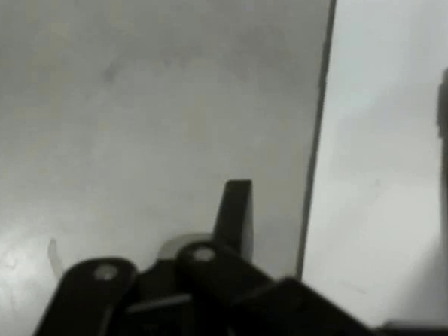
<question>camera to the point at [97, 181] distance pls
Report lengths in m.</question>
<answer>0.223</answer>
<question>camera to the point at [421, 248] distance pls
Report lengths in m.</question>
<answer>0.197</answer>
<question>camera to the point at [49, 253] distance pls
Report lengths in m.</question>
<answer>0.231</answer>
<question>camera to the point at [329, 129] distance pls
Report lengths in m.</question>
<answer>0.199</answer>
<question>camera to the point at [75, 64] distance pls
Report lengths in m.</question>
<answer>0.220</answer>
<question>camera to the point at [265, 35] distance pls
Report lengths in m.</question>
<answer>0.203</answer>
